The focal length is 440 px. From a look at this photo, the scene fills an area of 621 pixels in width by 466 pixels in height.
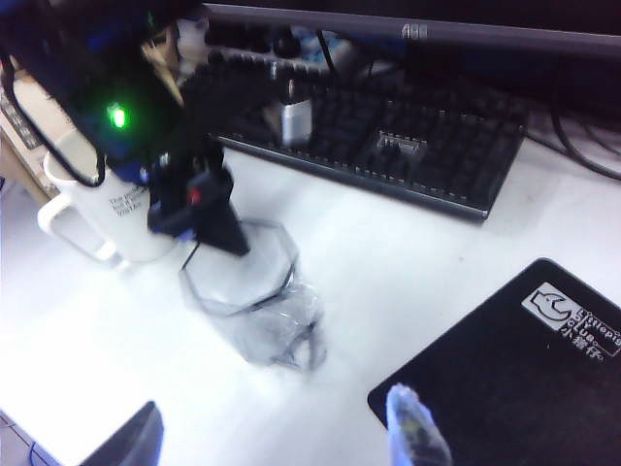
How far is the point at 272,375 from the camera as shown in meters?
0.36

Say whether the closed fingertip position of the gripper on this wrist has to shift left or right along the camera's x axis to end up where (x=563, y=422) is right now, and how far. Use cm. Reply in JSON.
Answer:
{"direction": "right", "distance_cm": 18.2}

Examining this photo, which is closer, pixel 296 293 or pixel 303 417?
pixel 303 417

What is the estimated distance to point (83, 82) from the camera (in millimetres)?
235

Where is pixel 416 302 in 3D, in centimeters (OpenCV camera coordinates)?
(8.8, 6.2, 38.6)

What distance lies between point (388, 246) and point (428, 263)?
4.1 centimetres

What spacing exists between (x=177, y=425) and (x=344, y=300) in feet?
0.55

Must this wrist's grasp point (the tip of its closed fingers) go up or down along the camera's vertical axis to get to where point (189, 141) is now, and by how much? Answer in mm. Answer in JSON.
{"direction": "up", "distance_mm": 91}

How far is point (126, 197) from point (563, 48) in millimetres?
392

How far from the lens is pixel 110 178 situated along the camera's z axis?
36.5 centimetres

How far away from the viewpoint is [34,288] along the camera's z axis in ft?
1.47

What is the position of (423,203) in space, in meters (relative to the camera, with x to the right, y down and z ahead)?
(0.107, -0.028, 0.438)

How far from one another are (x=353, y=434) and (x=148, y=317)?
212 millimetres

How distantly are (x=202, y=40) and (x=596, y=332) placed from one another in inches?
25.10

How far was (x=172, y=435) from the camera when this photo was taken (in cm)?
34.0

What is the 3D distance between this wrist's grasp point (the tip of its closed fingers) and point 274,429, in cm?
26.3

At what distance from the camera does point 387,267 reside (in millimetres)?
413

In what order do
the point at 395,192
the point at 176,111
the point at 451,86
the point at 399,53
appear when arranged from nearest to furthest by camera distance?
1. the point at 176,111
2. the point at 395,192
3. the point at 451,86
4. the point at 399,53

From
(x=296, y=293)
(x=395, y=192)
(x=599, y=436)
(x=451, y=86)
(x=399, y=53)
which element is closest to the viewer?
(x=599, y=436)

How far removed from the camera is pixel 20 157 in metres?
0.47

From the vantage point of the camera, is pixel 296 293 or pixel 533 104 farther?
pixel 533 104

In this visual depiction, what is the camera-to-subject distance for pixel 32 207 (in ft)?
1.73

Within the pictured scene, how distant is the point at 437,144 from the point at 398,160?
4.1 cm

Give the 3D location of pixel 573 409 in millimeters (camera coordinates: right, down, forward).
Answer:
(184, 126, 315)

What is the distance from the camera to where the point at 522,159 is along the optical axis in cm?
48.3

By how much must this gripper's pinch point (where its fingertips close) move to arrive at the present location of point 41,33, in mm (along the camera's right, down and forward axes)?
(-125, -134, 120)
